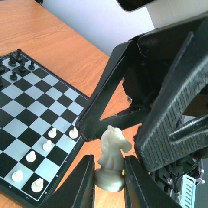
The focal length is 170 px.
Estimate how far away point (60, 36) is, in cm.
61.1
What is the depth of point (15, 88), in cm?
37.0
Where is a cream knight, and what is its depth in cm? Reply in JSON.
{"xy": [112, 156], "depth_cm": 8.8}
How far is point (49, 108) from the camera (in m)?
0.381
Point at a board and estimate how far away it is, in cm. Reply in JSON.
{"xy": [9, 121], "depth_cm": 32.0}
